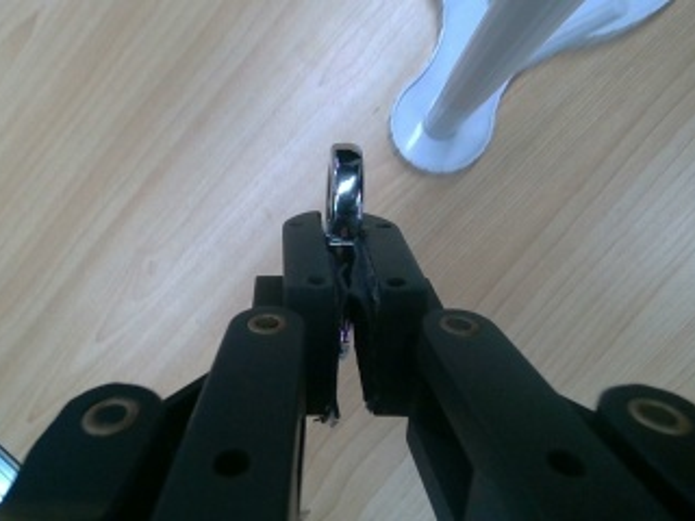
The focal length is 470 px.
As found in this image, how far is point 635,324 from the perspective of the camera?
0.295 m

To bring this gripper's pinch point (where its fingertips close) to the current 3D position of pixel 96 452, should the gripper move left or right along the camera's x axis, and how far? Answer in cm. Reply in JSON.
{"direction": "left", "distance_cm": 2.4}

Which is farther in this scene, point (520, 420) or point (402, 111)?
point (402, 111)

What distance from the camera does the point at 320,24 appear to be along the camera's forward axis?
28.4cm

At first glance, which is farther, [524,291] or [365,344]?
[524,291]

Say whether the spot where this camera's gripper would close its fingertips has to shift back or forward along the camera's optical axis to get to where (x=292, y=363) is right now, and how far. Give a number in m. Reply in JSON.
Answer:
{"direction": "back", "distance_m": 0.039}

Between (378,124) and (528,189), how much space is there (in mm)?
97

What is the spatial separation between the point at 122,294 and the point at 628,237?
31.4 cm

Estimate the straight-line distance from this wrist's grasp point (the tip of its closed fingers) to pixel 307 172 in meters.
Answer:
0.191

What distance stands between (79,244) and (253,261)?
11.7 cm

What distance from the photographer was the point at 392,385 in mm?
87

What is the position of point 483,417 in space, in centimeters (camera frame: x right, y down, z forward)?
(1.6, 1.9, 5.9)

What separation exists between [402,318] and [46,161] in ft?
0.994

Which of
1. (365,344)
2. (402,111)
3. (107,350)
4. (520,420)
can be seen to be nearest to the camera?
(520,420)

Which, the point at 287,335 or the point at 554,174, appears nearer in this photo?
the point at 287,335

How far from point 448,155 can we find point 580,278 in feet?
0.358

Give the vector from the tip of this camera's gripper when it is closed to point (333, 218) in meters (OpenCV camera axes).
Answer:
(0.001, -0.005, -0.002)

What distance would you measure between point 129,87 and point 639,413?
12.35 inches

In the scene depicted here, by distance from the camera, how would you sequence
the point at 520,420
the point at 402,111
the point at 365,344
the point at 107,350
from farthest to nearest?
the point at 107,350, the point at 402,111, the point at 365,344, the point at 520,420

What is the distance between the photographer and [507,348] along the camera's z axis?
7.4 cm

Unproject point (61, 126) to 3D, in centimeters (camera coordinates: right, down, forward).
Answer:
(-18.6, -8.7, 29.1)

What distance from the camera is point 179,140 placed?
0.290 metres

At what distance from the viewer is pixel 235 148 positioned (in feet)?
0.952

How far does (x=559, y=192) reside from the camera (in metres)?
0.290

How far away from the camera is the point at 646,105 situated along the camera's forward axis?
0.937ft

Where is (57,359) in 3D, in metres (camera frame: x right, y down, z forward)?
(-0.196, 0.067, 0.301)

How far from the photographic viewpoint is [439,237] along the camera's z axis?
292 mm
